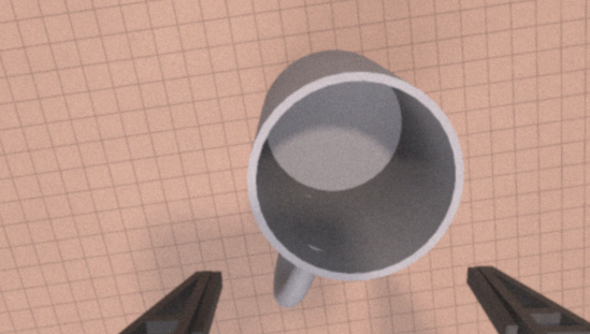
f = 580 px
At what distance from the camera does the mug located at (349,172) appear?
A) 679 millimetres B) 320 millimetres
B) 320 millimetres
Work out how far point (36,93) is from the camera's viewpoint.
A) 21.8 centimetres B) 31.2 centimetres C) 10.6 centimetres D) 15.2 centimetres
B) 31.2 centimetres
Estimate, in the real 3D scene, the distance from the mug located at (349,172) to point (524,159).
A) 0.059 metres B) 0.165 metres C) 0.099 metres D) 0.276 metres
C) 0.099 metres
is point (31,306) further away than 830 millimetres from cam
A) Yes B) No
B) No
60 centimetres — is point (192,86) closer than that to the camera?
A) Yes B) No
A) Yes
